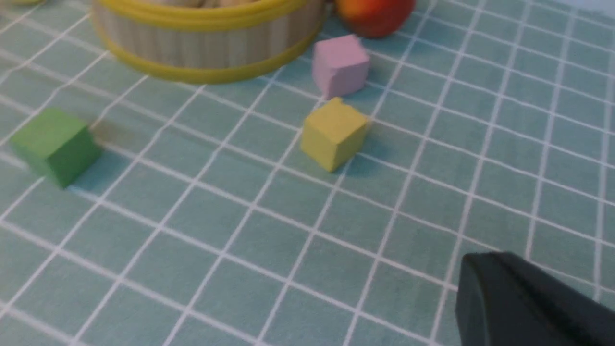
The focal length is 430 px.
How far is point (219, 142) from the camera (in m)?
0.344
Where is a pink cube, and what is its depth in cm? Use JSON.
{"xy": [340, 64], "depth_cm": 35.5}
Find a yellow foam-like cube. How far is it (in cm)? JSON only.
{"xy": [336, 124], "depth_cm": 31.7}
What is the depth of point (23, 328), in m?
0.257
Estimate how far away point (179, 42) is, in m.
0.345
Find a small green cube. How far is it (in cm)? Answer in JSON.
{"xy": [52, 143], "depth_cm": 29.0}
